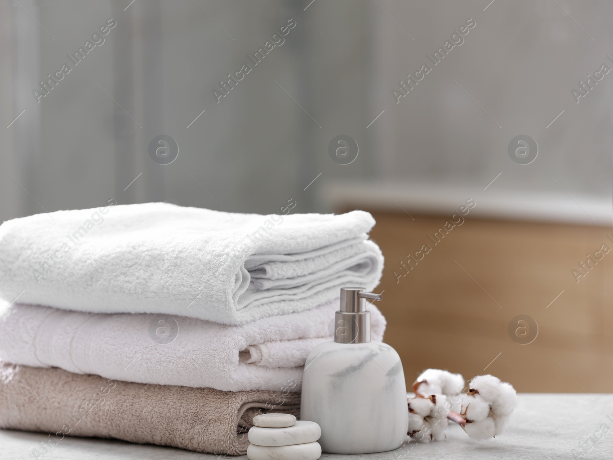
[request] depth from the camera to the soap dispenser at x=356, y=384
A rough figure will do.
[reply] 94 centimetres
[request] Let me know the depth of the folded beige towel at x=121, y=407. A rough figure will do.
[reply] 100 centimetres
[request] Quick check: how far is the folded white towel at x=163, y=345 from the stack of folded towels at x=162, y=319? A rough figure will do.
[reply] 3 centimetres
